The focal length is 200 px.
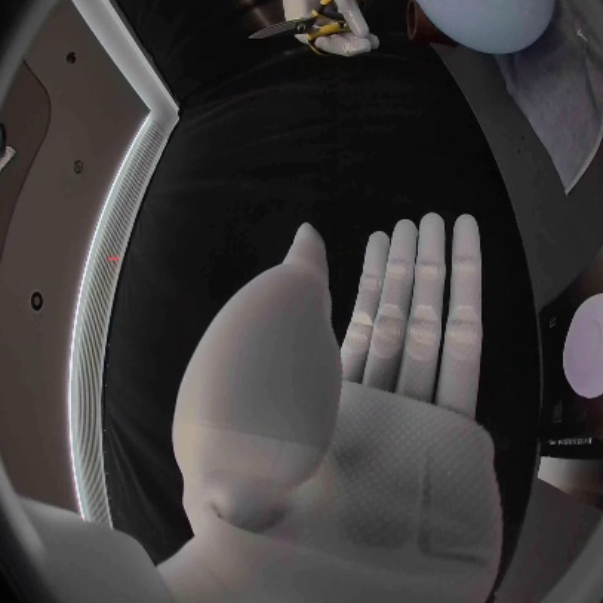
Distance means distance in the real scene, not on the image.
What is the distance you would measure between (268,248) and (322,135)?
0.45 metres

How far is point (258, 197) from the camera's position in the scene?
2.408 feet

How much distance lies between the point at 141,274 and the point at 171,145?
2.484 feet

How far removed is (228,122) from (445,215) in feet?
3.69

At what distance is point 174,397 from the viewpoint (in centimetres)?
66.2

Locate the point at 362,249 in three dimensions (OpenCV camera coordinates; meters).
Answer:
(0.181, -0.125, 0.578)

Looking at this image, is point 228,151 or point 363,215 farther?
point 228,151

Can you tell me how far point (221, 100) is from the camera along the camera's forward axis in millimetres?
1004

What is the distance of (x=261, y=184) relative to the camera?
74.6cm

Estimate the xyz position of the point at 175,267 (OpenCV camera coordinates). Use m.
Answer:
(-0.555, -0.112, 0.791)

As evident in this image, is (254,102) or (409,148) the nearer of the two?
(409,148)

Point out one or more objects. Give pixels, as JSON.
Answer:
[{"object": "cloth", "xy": [568, 77]}, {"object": "packet", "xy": [599, 351]}, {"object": "scissors", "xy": [310, 28]}]

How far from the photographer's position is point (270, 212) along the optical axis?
27.57 inches

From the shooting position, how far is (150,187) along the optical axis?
101.6 cm

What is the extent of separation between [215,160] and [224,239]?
413 mm

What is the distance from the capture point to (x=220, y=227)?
29.95 inches

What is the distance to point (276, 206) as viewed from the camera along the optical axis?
69.9 centimetres
